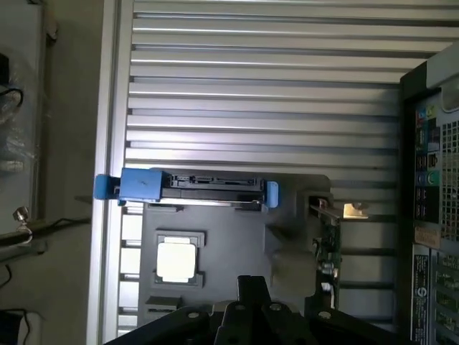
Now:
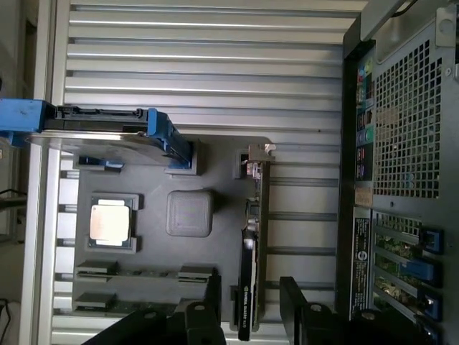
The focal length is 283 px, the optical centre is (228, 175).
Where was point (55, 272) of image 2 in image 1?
[119, 306]
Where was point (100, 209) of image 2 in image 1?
[167, 247]
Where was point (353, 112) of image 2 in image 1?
[412, 152]
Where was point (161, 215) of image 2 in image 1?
[224, 251]
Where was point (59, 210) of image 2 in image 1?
[121, 246]
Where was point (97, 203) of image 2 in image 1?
[163, 241]
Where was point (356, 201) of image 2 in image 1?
[417, 239]
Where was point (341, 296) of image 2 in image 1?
[401, 331]
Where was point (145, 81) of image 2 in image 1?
[205, 119]
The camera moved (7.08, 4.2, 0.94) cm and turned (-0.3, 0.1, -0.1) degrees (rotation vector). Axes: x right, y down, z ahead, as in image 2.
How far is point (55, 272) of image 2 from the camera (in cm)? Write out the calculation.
In image 1: (119, 306)
Lens distortion: small
With the camera's turn undone = (119, 306) rotated by (0.3, -0.1, 0.1) degrees = (118, 304)
Shift in x = 118 − 55 = 63 px
Pixels from centre = 118 − 228 = -110 px
Depth = (focal length × move right − pixels from centre × move ahead) ÷ shift = (283 × 7.08 − (-110) × 0.94) ÷ 63 = (2003.64 − (-103.4)) ÷ 63 = 2107.04 ÷ 63 = 33.4 cm
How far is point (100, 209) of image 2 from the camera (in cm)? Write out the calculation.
In image 1: (167, 247)
Lens distortion: small
With the camera's turn undone = (167, 247) rotated by (0.3, -0.1, 0.1) degrees = (166, 245)
Shift in x = 166 − 100 = 66 px
Pixels from centre = 166 − 228 = -62 px
Depth = (focal length × move right − pixels from centre × move ahead) ÷ shift = (283 × 7.08 − (-62) × 0.94) ÷ 66 = (2003.64 − (-58.28)) ÷ 66 = 2061.92 ÷ 66 = 31.2 cm
